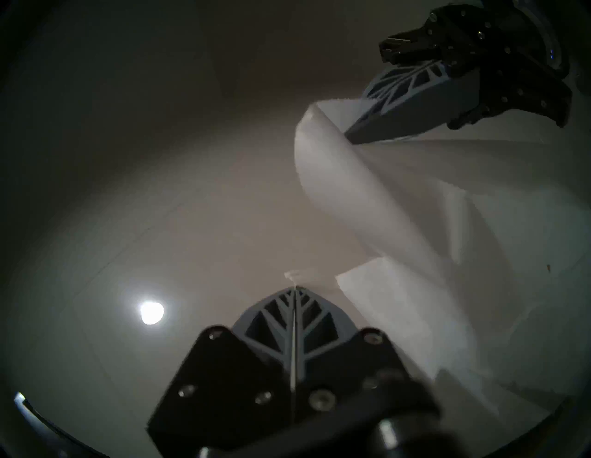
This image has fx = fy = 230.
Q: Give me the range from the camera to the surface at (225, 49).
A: 1.086 m or so.
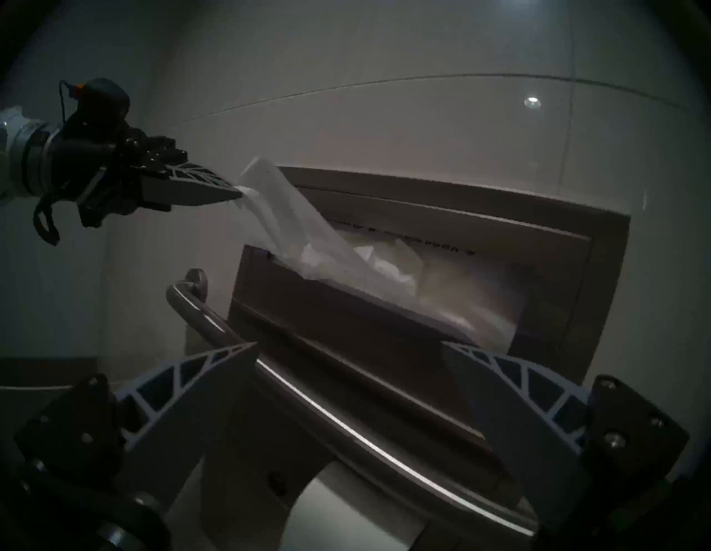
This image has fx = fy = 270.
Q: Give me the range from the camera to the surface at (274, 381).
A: 0.272 m or so.
